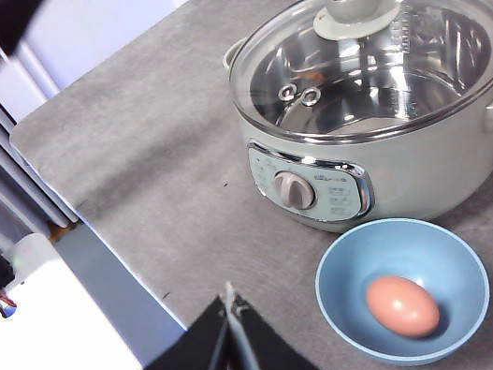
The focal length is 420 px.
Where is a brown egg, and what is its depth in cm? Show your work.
Location: (402, 305)
Opposite edges: (387, 328), (416, 284)
Apparent size = √((416 - 387)² + (328 - 284)²) = 53 px
True size ≈ 4.2 cm
Distance = focal length × true size / apparent size = 420 × 4.2 / 53 = 33.3 cm
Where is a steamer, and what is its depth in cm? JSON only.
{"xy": [410, 187], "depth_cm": 34.0}
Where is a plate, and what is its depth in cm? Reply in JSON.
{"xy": [344, 282], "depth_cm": 36.8}
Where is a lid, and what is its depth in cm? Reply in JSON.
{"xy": [363, 76], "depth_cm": 45.5}
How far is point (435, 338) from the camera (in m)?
0.328
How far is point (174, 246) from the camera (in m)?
0.485
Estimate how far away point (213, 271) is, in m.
0.447
